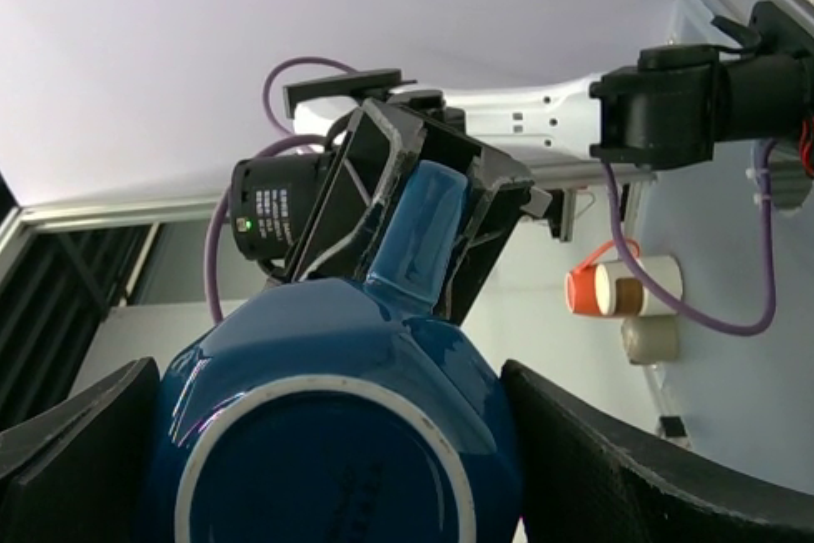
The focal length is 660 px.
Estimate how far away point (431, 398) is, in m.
0.104
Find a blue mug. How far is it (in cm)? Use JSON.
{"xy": [332, 495], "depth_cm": 10.2}
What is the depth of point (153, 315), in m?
3.865
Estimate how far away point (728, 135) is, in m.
0.488
